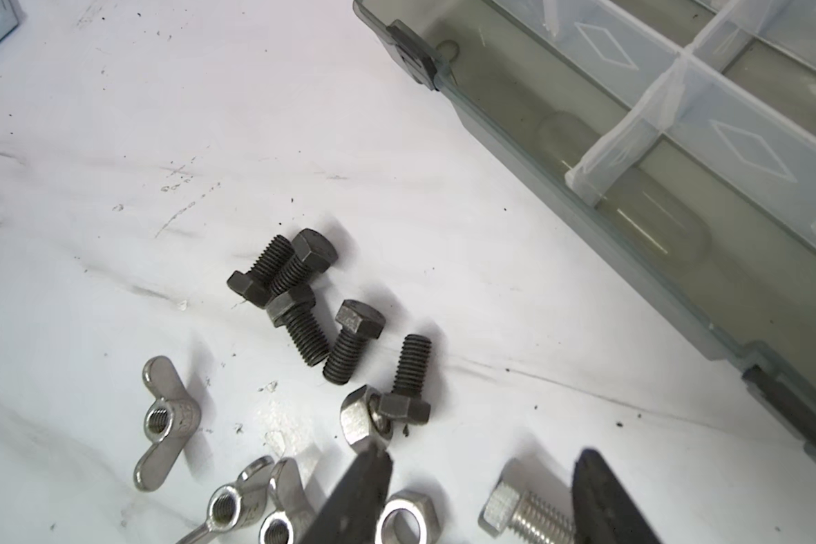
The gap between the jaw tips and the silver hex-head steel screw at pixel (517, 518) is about 0.10 meters.
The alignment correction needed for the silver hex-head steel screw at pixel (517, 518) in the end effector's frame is 0.02 meters right and 0.08 meters down.
